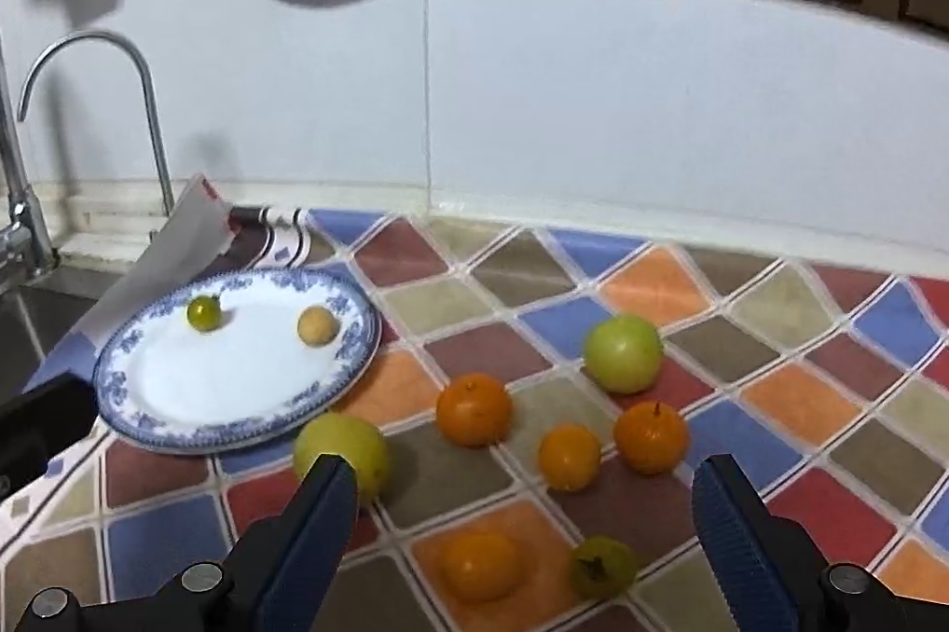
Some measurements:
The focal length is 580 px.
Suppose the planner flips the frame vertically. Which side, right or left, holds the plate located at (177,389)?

left

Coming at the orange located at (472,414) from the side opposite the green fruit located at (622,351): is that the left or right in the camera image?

left

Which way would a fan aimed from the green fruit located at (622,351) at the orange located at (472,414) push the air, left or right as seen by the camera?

left

